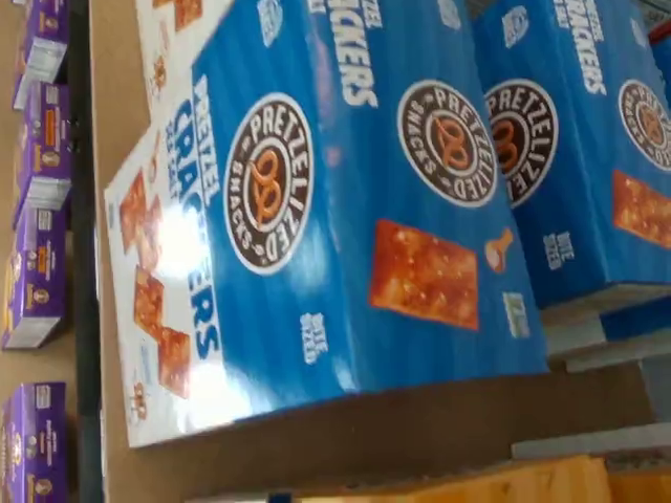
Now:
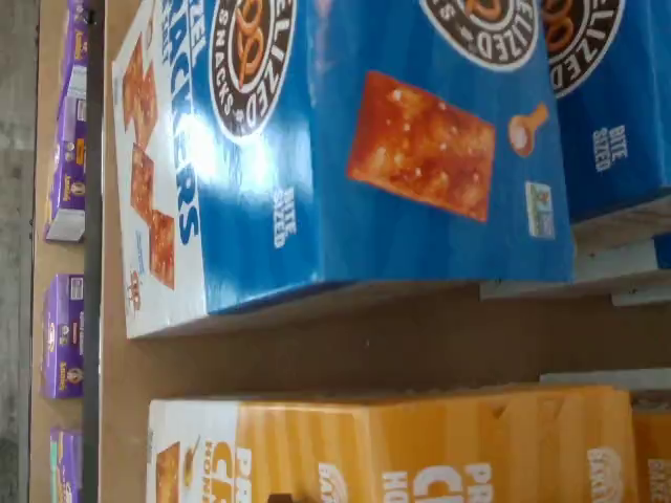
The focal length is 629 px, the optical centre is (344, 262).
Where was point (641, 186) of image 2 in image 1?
[588, 281]
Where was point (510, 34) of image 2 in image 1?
[477, 176]
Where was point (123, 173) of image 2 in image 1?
[122, 291]
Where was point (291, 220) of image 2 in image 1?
[322, 341]
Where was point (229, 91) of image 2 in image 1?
[246, 229]
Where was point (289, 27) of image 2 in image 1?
[307, 185]
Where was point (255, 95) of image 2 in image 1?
[274, 234]
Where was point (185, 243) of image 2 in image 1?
[202, 357]
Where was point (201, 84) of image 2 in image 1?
[216, 221]
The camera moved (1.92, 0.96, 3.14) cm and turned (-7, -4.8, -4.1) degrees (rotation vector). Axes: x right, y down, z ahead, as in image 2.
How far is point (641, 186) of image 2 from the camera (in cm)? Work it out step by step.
Match in image 1: (588, 281)
Lens distortion: small
Corrected for the turn = (588, 281) rotated by (7, 4.8, 4.1) degrees = (652, 223)
Shift in y = 223 - 186 = 37 px
Pixels from centre = 223 - 262 = -39 px
Depth = (focal length * move down - pixels from centre * move ahead) / shift = (629 * 0.96 - (-39) * 3.14) / 37 = (603.84 - (-122.46)) / 37 = 726.3 / 37 = 19.6 cm
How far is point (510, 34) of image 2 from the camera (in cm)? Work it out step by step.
Match in image 1: (477, 176)
Lens distortion: small
Corrected for the turn = (477, 176) rotated by (7, 4.8, 4.1) degrees = (546, 105)
Shift in y = 105 - 34 = 71 px
Pixels from centre = 105 - 262 = -157 px
Depth = (focal length * move down - pixels from centre * move ahead) / shift = (629 * 0.96 - (-157) * 3.14) / 71 = (603.84 - (-492.98)) / 71 = 1096.82 / 71 = 15.4 cm
